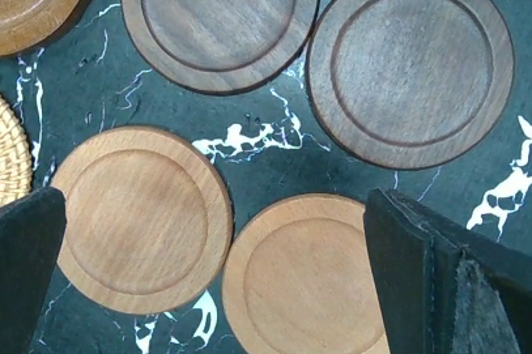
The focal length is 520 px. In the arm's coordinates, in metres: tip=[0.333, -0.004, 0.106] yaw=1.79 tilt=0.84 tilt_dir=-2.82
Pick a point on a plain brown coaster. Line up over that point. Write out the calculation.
Plain brown coaster: at (299, 294)
Spot straight below the gripper: (242, 166)
Offset right in the picture: about 0.027 m
Offset up in the picture: about -0.058 m
Picture right, in the arm's axes = (cos(yaw), sin(yaw)) = (cos(1.79), sin(1.79)) = (-0.217, 0.976)
Picture up, in the arm's axes = (-sin(yaw), cos(yaw)) = (-0.976, -0.217)
Move = offset right * picture right + offset up * picture up = 0.027 * (-0.217, 0.976) + (-0.058) * (-0.976, -0.217) = (0.051, 0.039) m
Target = tip + move = (0.333, -0.004) + (0.051, 0.039) = (0.384, 0.035) m
Length of the move = sqrt(0.051^2 + 0.039^2) = 0.064 m
Lined up to begin with (within 0.02 m)? 0.064 >= 0.02, so no
